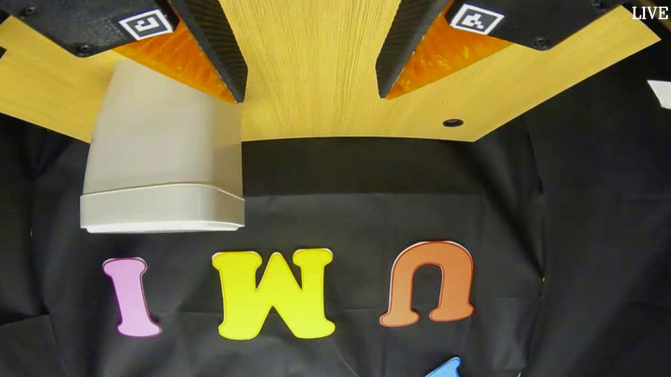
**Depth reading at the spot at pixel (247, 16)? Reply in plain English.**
28.9 centimeters or so.

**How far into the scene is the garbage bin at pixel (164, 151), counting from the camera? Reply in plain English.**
Depth: 26.7 centimeters.

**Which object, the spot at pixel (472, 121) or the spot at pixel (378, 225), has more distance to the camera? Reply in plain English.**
The spot at pixel (378, 225).

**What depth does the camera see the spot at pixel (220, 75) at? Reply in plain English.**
12.0 centimeters from the camera.

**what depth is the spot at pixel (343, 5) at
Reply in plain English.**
Approximately 28.3 centimeters.

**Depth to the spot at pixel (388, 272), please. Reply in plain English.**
76.9 centimeters, roughly.

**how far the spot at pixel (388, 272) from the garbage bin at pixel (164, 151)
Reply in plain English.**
About 66.8 centimeters, straight-line.

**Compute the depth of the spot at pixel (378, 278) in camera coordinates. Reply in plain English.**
Close to 76.7 centimeters.

